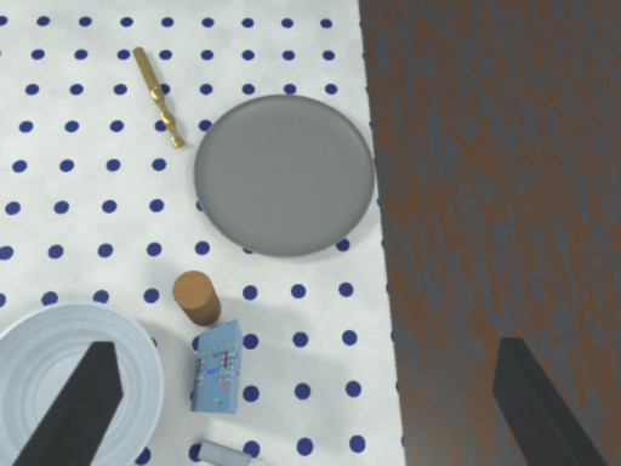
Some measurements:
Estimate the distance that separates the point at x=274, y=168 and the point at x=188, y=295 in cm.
17.0

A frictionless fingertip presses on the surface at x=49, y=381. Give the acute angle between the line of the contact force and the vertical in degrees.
2

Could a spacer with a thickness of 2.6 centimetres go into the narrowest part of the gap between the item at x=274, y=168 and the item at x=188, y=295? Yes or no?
yes

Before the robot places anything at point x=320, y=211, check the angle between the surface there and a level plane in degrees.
0

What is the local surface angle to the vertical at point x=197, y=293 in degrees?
90

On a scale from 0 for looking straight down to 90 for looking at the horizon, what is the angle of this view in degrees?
21

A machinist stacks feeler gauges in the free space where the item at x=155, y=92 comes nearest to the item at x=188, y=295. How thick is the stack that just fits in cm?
14.5

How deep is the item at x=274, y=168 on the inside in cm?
1.1

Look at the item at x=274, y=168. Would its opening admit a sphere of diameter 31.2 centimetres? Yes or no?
no

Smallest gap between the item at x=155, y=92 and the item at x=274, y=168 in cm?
1.5

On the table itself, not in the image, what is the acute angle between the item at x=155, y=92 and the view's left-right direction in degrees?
64

